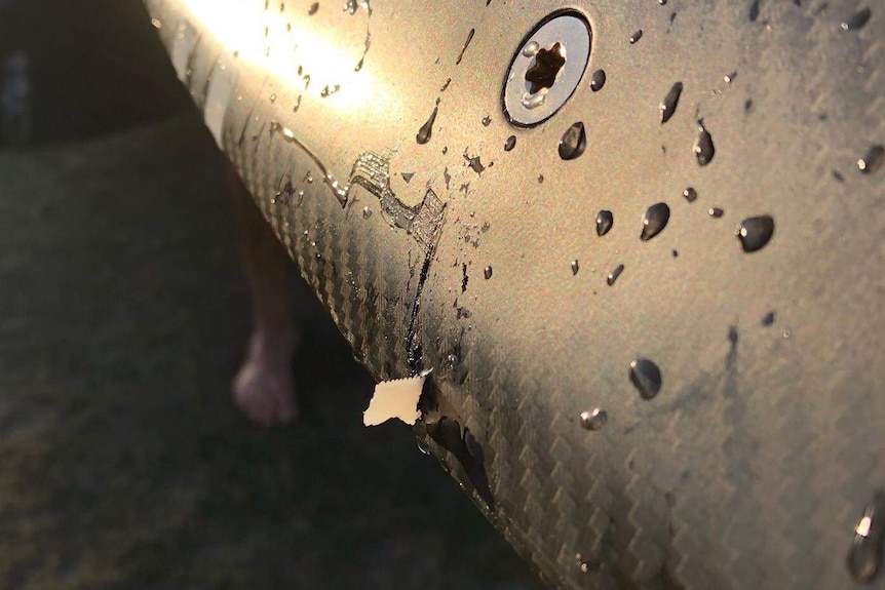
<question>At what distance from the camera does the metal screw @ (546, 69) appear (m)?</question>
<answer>0.11 metres</answer>
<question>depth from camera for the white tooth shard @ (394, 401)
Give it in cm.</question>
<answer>11 centimetres</answer>
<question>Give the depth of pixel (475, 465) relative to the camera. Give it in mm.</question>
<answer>106 millimetres</answer>
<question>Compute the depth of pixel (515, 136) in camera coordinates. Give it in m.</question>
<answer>0.11 metres</answer>
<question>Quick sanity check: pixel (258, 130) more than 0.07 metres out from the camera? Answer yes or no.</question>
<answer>yes</answer>
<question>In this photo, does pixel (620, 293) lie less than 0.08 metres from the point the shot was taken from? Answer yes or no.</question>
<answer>no</answer>
